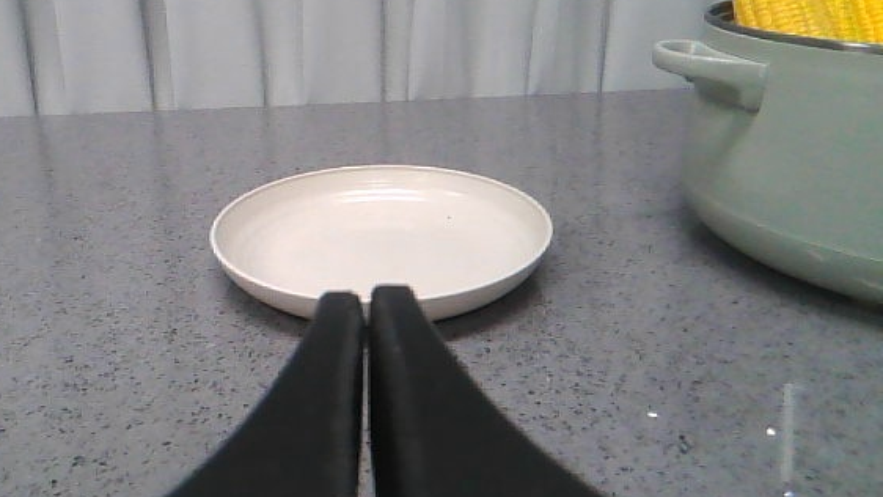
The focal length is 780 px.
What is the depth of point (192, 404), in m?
0.342
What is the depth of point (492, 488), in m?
0.068
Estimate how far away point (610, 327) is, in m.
0.391
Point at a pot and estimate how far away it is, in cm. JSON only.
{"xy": [783, 153], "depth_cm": 39.1}
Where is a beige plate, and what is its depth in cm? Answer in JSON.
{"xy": [459, 236], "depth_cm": 48.5}
